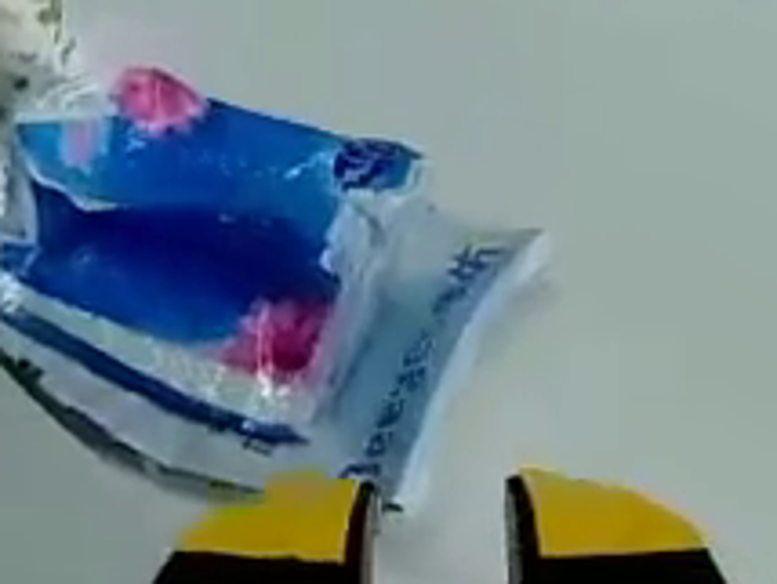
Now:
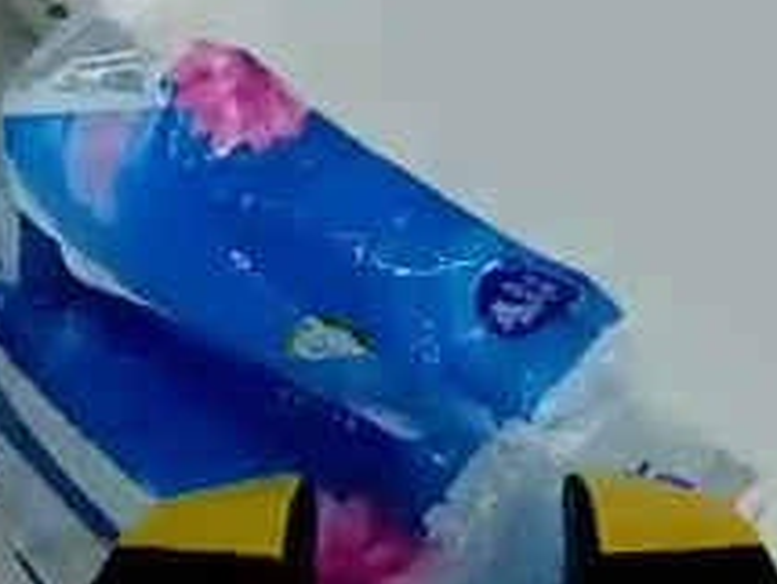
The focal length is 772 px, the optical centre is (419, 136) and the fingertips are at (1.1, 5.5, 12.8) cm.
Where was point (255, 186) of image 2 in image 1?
[187, 146]
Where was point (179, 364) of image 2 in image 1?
[158, 250]
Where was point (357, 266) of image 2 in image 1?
[262, 178]
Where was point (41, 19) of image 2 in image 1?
[9, 92]
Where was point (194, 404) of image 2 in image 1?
[173, 274]
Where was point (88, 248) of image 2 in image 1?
[87, 192]
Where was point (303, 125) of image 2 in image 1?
[205, 108]
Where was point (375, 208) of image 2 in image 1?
[264, 144]
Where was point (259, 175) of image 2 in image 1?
[186, 141]
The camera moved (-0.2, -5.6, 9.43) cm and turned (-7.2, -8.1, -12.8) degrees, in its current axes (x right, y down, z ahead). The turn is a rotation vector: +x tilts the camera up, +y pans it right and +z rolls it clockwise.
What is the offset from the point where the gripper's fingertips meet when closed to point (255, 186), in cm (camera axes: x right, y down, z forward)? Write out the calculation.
Same point in image 1: (187, 146)
Lens distortion: small
Without the rotation = (187, 146) rotated by (7.2, 8.1, 12.8) degrees = (314, 12)
Parallax in y = 12 − 186 = -174 px
Pixels from centre = 12 − 136 = -124 px
Depth = (focal length × move down − pixels from centre × move ahead) / parallax = (772 × (-5.6) − (-124) × 9.43) / (-174) = (-4323.2 − (-1169.32)) / (-174) = -3153.88 / (-174) = 18.1 cm
Right of the camera = (x − centre x) × depth / focal length = (255 − 419) × 18.1 / 772 = -3.8 cm
Down from the camera = (y − centre y) × depth / focal length = (186 − 136) × 18.1 / 772 = 1.2 cm
Offset = (right, down, depth) − fingertips = (-3.8, 1.2, 18.1) − (1.1, 5.5, 12.8) = (-4.9, -4.3, 5.3) cm
Between the fingers? no
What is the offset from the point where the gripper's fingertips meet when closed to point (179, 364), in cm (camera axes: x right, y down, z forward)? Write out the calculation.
Same point in image 1: (158, 250)
Lens distortion: significant, but it mostly cancels in the depth
Without the rotation = (158, 250) rotated by (7.2, 8.1, 12.8) degrees = (268, 104)
Parallax in y = 104 − 364 = -260 px
Pixels from centre = 104 − 136 = -32 px
Depth = (focal length × move down − pixels from centre × move ahead) / parallax = (772 × (-5.6) − (-32) × 9.43) / (-260) = (-4323.2 − (-301.76)) / (-260) = -4021.44 / (-260) = 15.5 cm
Right of the camera ≈ -5.2 cm
Down from the camera ≈ 4.9 cm
Offset = (right, down, depth) − fingertips = (-5.2, 4.9, 15.5) − (1.1, 5.5, 12.8) = (-6.3, -0.6, 2.7) cm
Between the fingers? no
